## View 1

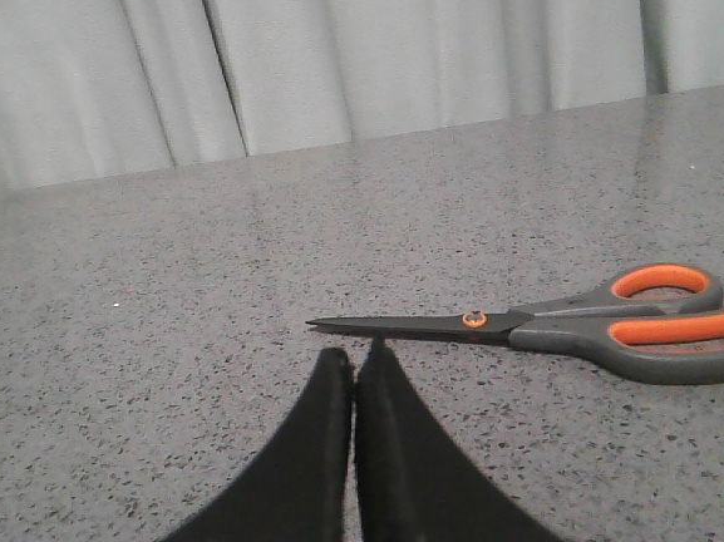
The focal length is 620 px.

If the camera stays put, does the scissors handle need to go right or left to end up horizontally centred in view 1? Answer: left
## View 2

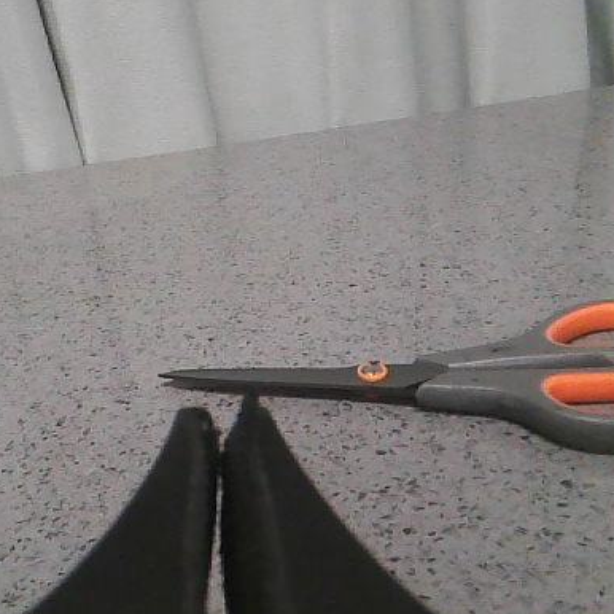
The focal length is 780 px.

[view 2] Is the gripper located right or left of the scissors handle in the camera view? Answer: left
